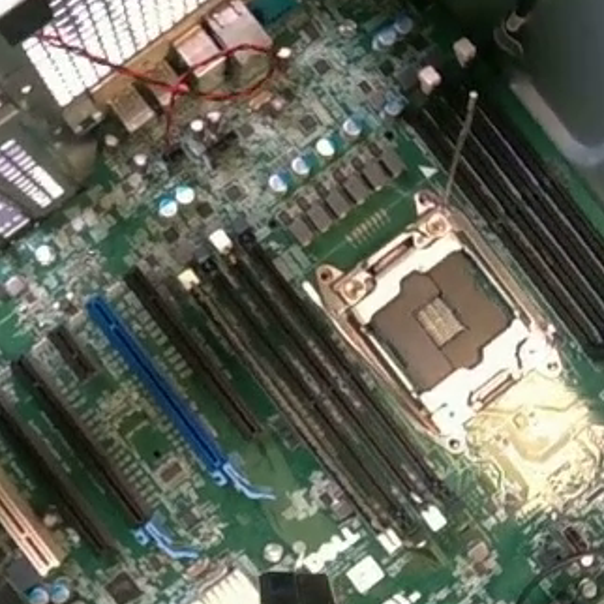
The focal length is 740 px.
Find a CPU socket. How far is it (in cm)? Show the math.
Pixel: (434, 310)
Edge pixels: (382, 247), (498, 392)
Size in the image = sqrt((498 - 382)**2 + (392 - 247)**2) = 186 px
Physical size ~ 8.1 cm
Distance from the camera = focal length * physical size / size in the image = 740 * 8.1 / 186 = 32.2 cm
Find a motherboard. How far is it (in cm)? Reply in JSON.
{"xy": [280, 351], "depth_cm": 32.2}
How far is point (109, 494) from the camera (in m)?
0.317
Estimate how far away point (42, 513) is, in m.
0.321
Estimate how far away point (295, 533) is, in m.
0.323
